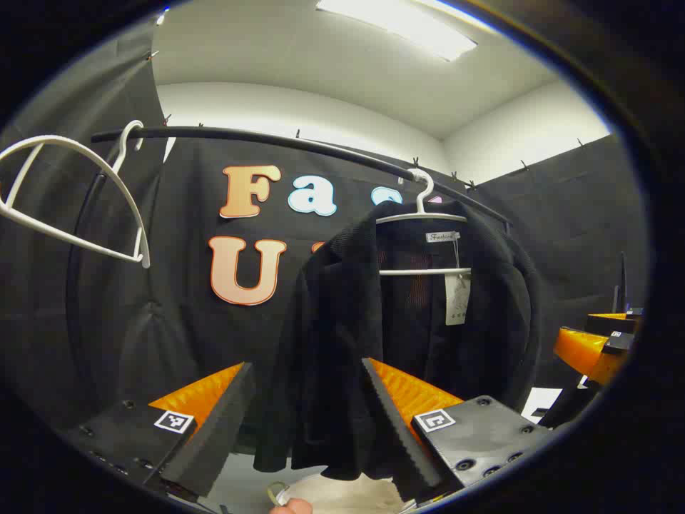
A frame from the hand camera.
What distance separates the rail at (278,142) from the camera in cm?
Approximately 24.4 centimetres.

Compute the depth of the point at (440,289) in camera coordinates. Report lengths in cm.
The point at (440,289) sits about 32.3 centimetres away.

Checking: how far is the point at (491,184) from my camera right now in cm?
About 119.2 centimetres from the camera.

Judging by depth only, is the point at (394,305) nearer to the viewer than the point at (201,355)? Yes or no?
yes

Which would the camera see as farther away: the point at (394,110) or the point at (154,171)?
The point at (394,110) is the more distant one.

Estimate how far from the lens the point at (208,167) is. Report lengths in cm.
The point at (208,167) sits about 80.2 centimetres away.

